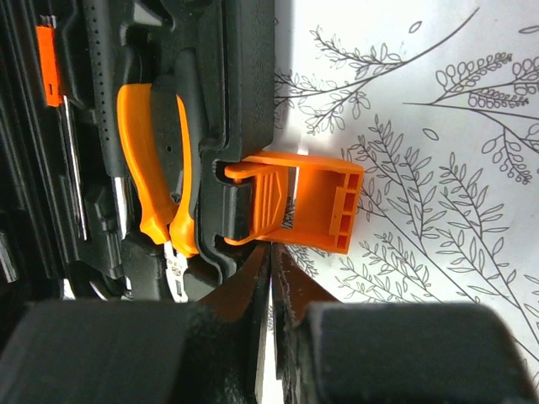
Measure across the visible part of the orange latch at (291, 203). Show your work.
Physical size ≈ 3.5 cm
Edge pixels: (289, 242), (295, 154)
Size in the image = √((295 - 289)² + (242 - 154)²) = 88 px
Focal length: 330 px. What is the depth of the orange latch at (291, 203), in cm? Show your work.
Distance from the camera = focal length · physical size / size in the image = 330 · 3.5 / 88 = 13.1 cm
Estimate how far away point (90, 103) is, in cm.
14.9
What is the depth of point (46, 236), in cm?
19.6
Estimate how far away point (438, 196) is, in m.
0.11
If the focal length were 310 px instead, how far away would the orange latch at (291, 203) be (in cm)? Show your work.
Distance from the camera = focal length · physical size / size in the image = 310 · 3.5 / 88 = 12.3 cm
